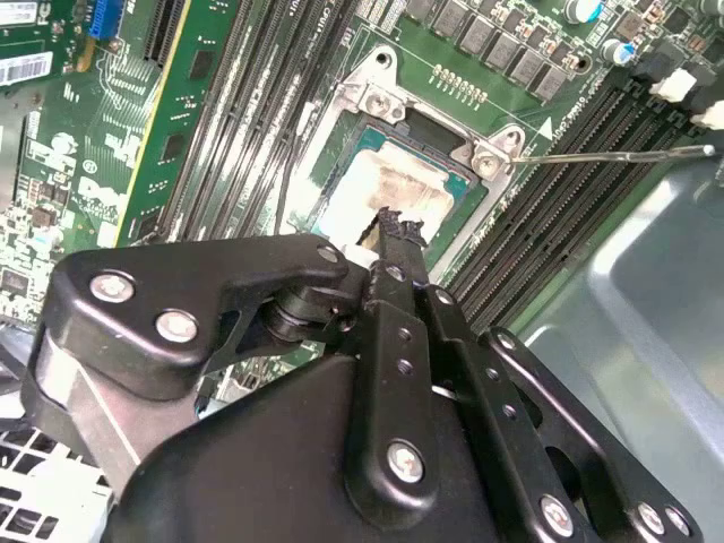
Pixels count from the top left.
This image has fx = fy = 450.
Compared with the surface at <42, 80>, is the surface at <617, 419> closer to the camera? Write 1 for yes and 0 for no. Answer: 0
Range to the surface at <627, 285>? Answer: The surface at <627, 285> has a depth from the camera of 177 millimeters.
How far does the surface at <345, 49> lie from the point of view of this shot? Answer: The estimated depth of the surface at <345, 49> from the camera is 152 millimeters.
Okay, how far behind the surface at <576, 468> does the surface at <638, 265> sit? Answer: The camera's distance to the surface at <638, 265> is greater than its distance to the surface at <576, 468> by 81 millimeters.
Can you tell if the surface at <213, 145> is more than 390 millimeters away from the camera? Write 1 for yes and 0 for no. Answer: 0
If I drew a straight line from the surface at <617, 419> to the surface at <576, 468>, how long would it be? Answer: The real-world distance between the surface at <617, 419> and the surface at <576, 468> is approximately 73 millimeters.
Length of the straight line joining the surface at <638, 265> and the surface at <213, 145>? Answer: The segment joining the surface at <638, 265> and the surface at <213, 145> has a length of 172 millimeters.
